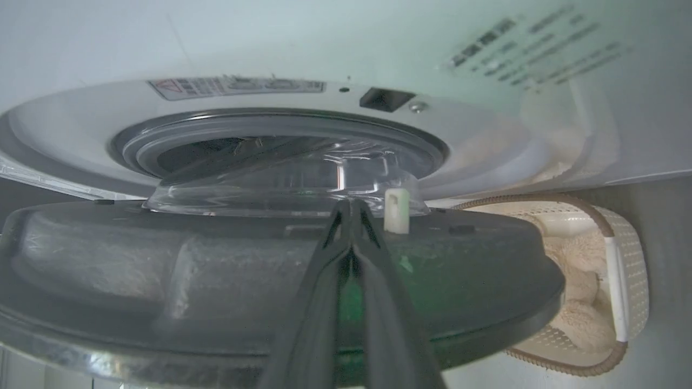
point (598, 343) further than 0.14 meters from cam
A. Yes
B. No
A
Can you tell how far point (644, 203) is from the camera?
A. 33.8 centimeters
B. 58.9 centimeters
A
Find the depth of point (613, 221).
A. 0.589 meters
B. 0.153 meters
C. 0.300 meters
C
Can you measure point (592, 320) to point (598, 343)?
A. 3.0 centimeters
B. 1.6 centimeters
A
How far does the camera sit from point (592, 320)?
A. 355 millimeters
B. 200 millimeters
A
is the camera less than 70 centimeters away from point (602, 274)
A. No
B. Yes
B
